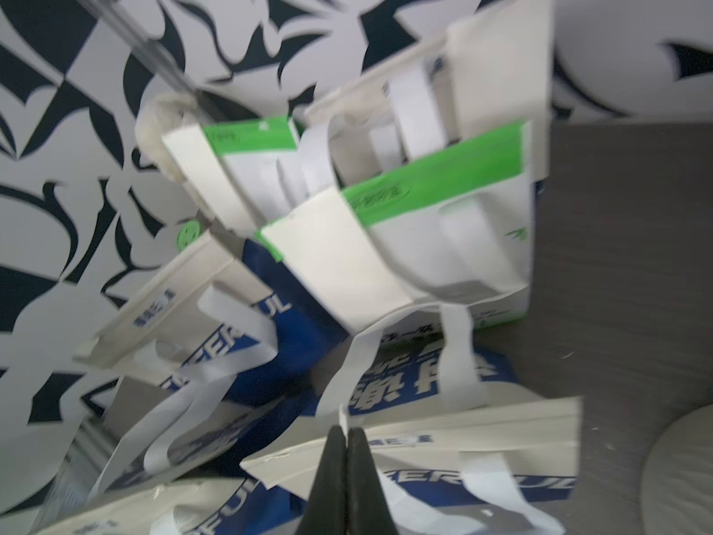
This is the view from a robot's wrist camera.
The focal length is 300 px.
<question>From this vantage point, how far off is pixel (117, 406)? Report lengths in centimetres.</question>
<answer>63.5 centimetres</answer>
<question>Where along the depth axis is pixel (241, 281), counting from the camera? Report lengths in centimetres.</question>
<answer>30.4 centimetres</answer>
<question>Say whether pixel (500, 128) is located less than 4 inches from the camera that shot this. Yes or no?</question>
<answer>No</answer>
